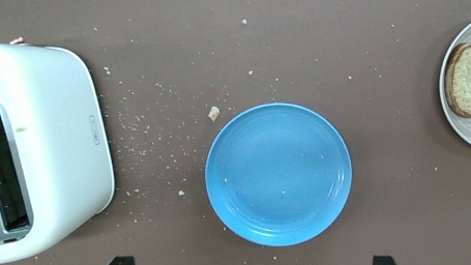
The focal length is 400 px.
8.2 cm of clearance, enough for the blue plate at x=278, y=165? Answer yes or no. No.
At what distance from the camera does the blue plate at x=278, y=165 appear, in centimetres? 56 cm.
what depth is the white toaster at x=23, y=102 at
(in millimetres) 386 mm.
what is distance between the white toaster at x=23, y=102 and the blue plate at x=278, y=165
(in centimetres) 31 cm.
